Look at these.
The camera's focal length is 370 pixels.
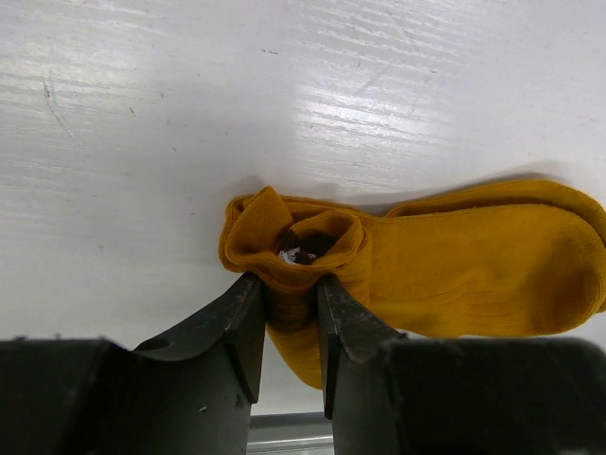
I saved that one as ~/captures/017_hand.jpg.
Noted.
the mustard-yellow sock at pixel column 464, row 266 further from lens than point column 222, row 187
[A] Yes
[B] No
A
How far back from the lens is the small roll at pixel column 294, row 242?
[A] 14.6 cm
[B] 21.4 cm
A
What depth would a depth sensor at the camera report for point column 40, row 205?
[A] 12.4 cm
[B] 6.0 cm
A
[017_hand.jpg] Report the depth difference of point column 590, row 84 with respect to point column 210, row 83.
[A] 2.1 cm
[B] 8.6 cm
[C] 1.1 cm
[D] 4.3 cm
A
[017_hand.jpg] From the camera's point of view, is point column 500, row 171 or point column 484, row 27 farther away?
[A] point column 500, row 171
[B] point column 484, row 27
A
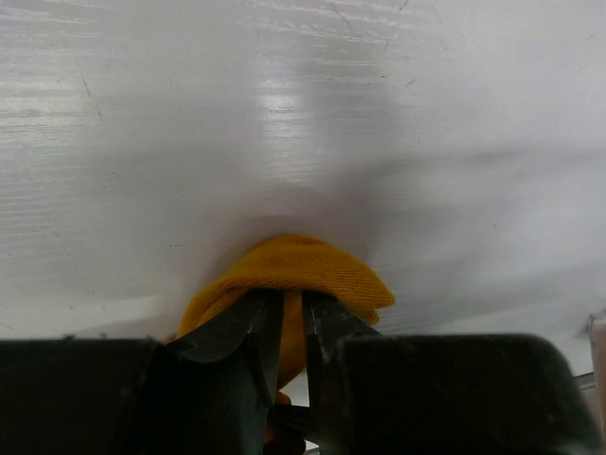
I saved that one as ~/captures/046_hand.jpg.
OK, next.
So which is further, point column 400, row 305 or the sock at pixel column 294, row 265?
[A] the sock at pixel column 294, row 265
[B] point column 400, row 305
B
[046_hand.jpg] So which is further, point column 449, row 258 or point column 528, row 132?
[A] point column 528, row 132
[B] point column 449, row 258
B
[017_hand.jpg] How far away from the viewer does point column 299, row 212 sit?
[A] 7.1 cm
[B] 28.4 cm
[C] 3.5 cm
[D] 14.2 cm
D
